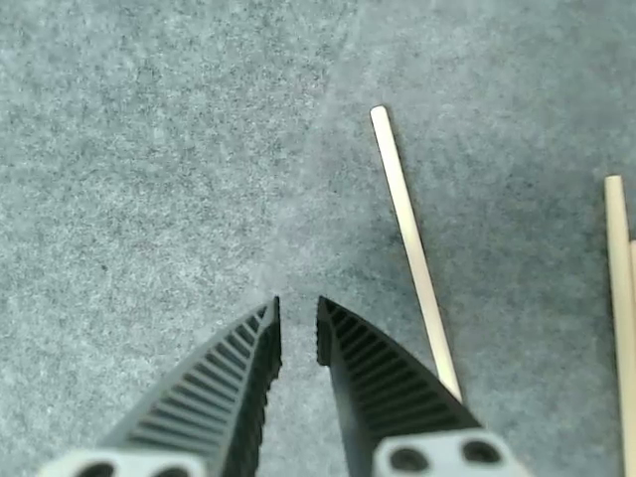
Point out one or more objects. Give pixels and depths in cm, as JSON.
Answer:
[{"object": "grey mat", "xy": [150, 150], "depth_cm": 17.9}]

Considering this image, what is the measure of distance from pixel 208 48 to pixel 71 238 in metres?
0.095

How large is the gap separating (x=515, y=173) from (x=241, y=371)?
11.6 centimetres

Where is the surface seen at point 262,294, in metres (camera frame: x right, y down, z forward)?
(-0.021, 0.021, 0.173)

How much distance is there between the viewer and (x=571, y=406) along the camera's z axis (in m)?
0.156

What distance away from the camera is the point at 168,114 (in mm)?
178

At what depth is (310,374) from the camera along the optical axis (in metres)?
0.170

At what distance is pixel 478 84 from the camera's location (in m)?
0.159

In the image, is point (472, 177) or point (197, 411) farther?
point (472, 177)

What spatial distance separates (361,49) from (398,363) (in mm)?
118

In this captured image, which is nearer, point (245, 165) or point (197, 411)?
point (197, 411)

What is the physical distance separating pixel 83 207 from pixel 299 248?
0.300 ft

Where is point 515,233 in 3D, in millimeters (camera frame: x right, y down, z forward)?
(70, -2, 158)

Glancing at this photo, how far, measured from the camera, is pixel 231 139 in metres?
0.174

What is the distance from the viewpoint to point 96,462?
0.071 meters

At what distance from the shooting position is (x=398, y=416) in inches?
3.20

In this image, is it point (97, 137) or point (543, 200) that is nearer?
point (543, 200)

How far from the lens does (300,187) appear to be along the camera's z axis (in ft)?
0.558
